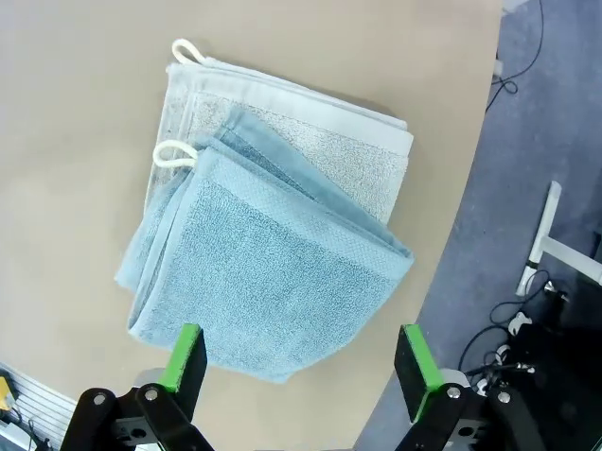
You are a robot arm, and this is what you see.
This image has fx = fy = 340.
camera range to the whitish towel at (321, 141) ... 25.9 centimetres
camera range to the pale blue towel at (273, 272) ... 23.9 centimetres
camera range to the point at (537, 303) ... 127.0 centimetres
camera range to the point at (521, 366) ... 118.3 centimetres
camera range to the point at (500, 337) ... 131.1 centimetres
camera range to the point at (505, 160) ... 112.9 centimetres
